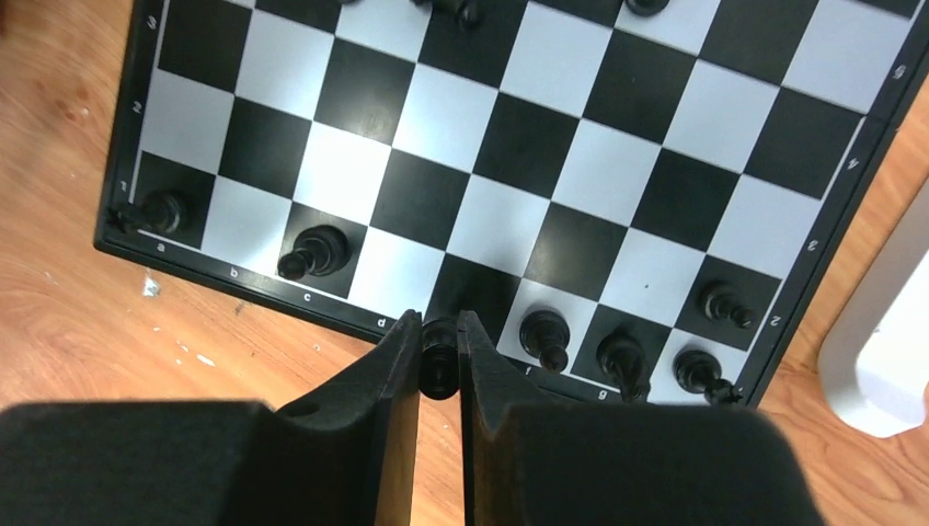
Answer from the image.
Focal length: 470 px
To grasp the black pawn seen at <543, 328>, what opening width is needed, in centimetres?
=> I'd estimate 1.8 centimetres.
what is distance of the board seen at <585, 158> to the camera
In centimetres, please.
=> It's about 17.5 centimetres away.
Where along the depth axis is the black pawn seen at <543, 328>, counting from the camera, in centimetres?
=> Around 18.2 centimetres.
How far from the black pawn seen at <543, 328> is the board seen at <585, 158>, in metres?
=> They're about 0.066 metres apart.
